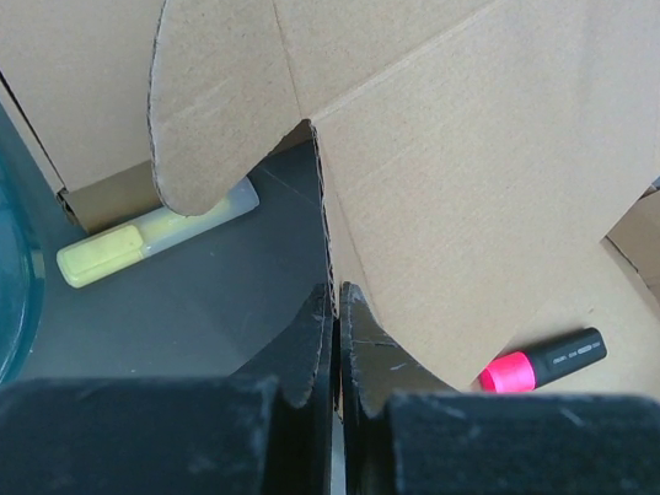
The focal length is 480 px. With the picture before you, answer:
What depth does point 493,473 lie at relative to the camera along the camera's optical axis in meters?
0.03

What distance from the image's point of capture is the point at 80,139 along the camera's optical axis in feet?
0.76

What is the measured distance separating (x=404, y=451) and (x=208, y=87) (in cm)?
10.4

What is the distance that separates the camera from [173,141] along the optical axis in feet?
0.37

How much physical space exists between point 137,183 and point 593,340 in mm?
323

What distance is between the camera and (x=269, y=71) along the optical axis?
12.6 cm

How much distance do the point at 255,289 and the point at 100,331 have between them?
91 millimetres

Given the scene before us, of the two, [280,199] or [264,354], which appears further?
[280,199]

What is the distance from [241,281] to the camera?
0.984ft

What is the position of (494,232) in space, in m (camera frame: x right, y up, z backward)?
(0.079, 0.007, -0.229)

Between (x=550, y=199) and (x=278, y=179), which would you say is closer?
(x=550, y=199)

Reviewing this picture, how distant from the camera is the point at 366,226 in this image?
0.17 meters

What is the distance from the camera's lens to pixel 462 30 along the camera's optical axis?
0.17 m

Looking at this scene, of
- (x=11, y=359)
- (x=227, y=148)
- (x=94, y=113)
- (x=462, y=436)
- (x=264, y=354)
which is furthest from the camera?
(x=94, y=113)

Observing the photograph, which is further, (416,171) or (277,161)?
(277,161)

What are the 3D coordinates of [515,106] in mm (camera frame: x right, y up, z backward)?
(82, 63, -209)

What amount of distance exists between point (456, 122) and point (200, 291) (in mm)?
182

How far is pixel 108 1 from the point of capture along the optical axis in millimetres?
249

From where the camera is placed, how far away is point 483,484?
30mm

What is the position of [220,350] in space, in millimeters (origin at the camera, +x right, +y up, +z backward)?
(-65, -61, -288)

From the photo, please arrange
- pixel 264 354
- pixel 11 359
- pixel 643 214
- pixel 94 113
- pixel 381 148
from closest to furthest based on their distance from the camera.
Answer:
pixel 264 354
pixel 381 148
pixel 11 359
pixel 94 113
pixel 643 214

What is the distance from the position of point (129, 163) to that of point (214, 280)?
0.09 m

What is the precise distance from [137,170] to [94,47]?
68mm
